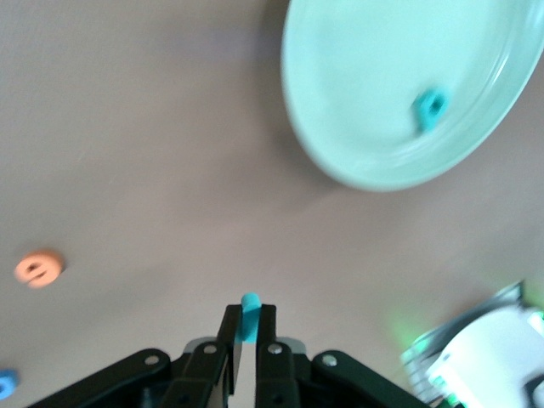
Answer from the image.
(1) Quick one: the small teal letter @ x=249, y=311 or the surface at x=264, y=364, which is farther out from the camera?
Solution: The small teal letter @ x=249, y=311, it's more distant.
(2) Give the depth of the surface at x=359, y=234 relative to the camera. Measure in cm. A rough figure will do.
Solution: It's about 32 cm away.
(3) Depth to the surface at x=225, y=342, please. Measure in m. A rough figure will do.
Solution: The surface at x=225, y=342 sits about 0.12 m away.
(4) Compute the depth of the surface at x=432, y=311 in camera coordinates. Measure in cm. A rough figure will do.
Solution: The surface at x=432, y=311 sits about 42 cm away.
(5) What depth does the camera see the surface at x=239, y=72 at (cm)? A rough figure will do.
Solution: It's about 21 cm away.
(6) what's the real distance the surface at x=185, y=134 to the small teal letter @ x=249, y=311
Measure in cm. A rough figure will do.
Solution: Around 13 cm, point to point.
